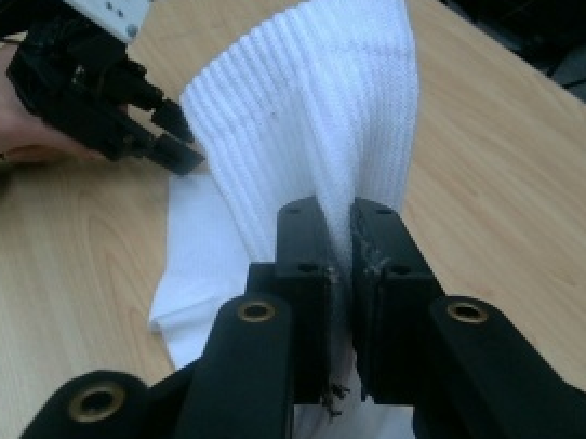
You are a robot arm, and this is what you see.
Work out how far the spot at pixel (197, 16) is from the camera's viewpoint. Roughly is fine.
approximately 21 in

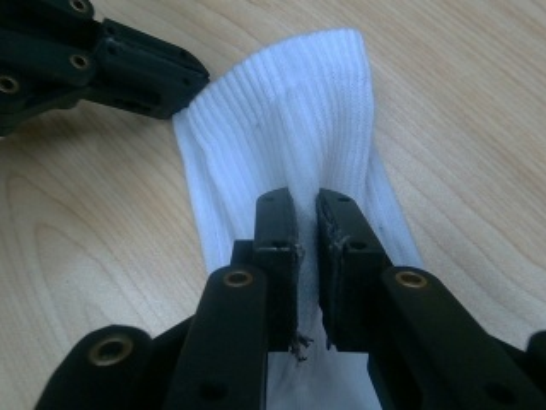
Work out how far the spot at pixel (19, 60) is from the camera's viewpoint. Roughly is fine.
approximately 4 in

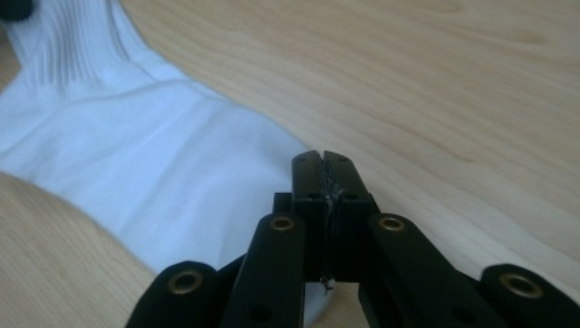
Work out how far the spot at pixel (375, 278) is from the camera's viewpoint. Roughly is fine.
approximately 3 in

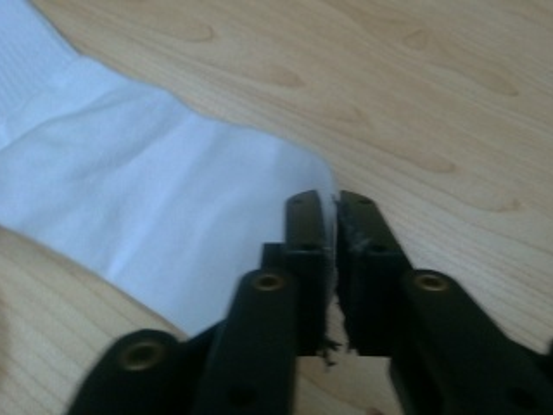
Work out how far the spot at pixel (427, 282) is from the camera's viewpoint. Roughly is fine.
approximately 3 in

